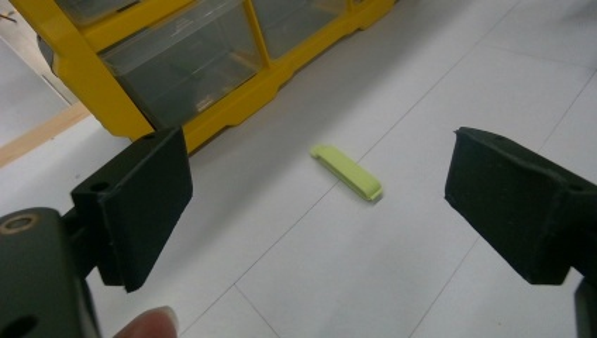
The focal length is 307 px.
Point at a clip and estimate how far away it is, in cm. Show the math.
Pixel: (347, 172)
Edges: (341, 178), (355, 161)
Size in the image = sqrt((355 - 341)**2 + (178 - 161)**2) = 22 px
Physical size ~ 1.6 cm
Distance from the camera = focal length * physical size / size in the image = 307 * 1.6 / 22 = 22.3 cm
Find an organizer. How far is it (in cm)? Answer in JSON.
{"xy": [175, 77], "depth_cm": 23.6}
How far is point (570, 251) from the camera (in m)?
0.066
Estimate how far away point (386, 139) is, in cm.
23.8
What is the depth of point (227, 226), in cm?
21.8
